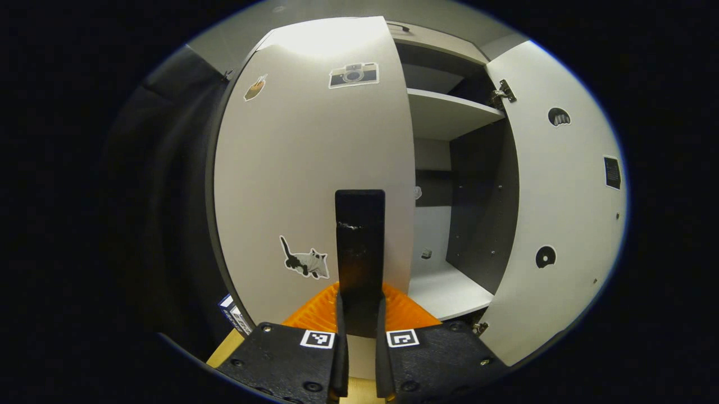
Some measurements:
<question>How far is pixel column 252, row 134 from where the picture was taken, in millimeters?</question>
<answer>144</answer>
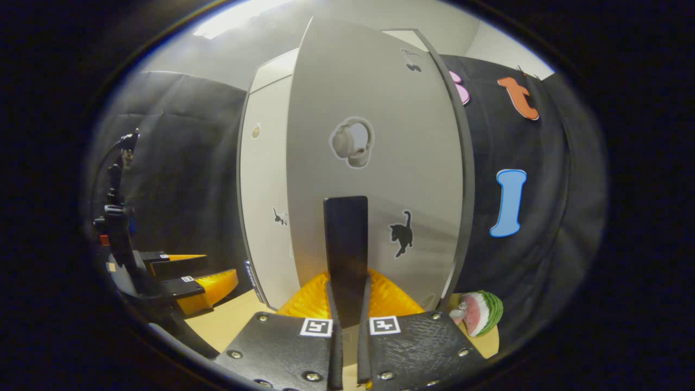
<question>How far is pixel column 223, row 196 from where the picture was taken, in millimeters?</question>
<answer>720</answer>
